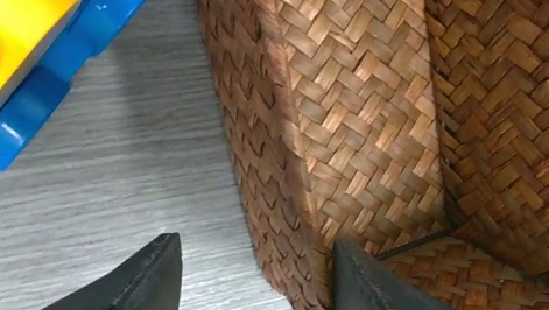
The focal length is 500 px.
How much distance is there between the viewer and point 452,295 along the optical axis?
19.0 centimetres

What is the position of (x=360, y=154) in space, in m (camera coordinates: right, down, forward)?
(0.037, 0.000, 0.220)

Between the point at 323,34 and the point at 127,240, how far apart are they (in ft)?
0.371

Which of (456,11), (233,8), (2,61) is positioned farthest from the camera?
(456,11)

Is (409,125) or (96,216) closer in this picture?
(96,216)

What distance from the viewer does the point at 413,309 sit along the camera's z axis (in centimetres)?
8.8

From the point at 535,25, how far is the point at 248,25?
0.320 feet

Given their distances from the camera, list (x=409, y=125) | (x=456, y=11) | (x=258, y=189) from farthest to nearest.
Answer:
1. (x=409, y=125)
2. (x=456, y=11)
3. (x=258, y=189)

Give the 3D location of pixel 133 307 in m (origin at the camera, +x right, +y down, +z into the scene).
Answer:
(-0.026, 0.028, 0.090)

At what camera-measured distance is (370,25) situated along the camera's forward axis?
0.689ft

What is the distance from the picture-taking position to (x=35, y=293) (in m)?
0.188

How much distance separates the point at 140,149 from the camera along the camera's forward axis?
0.191 m

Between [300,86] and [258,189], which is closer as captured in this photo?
[258,189]

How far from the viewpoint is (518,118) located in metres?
0.183

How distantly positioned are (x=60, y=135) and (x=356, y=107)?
0.118 m

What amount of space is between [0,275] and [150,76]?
0.093 m

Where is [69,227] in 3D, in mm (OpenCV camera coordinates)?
(-78, 28, 187)

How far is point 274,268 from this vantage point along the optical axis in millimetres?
187

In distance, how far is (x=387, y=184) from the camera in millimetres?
227

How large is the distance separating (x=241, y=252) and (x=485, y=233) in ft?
0.339

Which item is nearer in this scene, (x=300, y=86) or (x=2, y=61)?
(x=2, y=61)

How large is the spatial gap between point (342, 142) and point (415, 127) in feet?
0.118

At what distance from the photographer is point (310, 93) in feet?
0.682
